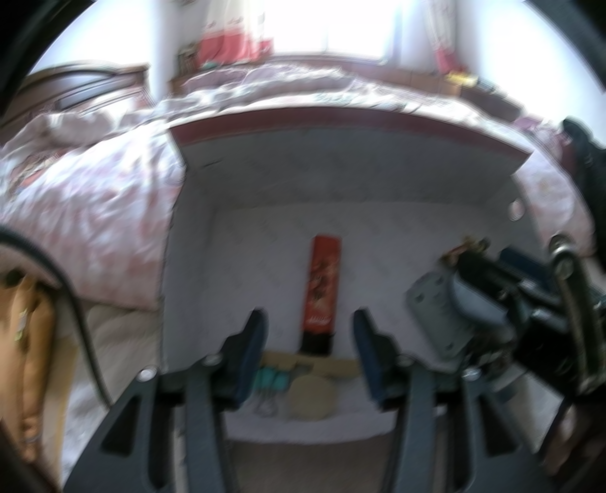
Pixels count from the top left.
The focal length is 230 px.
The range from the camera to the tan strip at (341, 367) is 129 mm.
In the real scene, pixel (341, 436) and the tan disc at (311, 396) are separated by 36 mm, point to point.
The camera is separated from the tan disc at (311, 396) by 122 mm.
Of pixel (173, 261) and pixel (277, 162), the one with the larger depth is pixel (277, 162).
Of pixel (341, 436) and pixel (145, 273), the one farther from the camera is pixel (145, 273).
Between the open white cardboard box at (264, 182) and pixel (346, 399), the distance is 159 mm.
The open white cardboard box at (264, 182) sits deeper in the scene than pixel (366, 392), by 29 mm.
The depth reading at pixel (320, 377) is 127 mm.
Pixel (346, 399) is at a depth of 128 mm.
